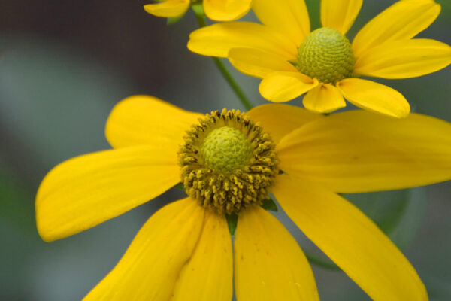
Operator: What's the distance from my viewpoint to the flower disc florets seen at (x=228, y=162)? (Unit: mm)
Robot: About 141 mm.
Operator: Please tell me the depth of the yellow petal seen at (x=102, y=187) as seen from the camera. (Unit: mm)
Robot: About 148 mm.
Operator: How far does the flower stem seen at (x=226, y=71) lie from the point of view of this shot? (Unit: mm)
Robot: About 165 mm.
